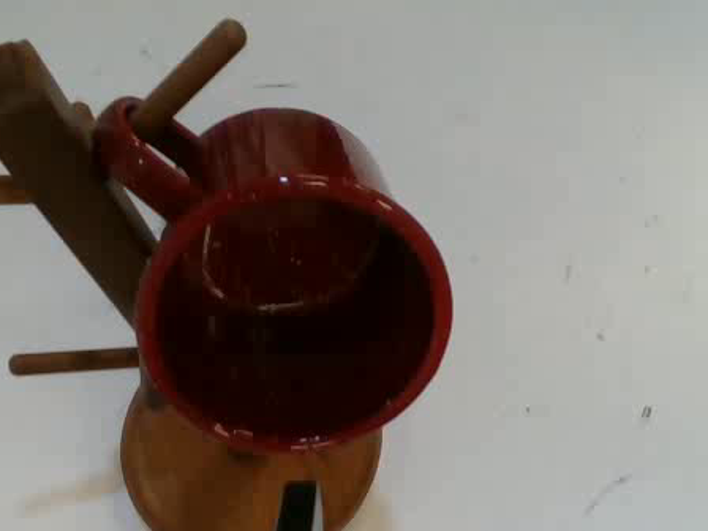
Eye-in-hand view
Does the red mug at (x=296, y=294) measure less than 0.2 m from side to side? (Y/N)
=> Y.
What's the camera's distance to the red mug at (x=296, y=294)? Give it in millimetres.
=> 391
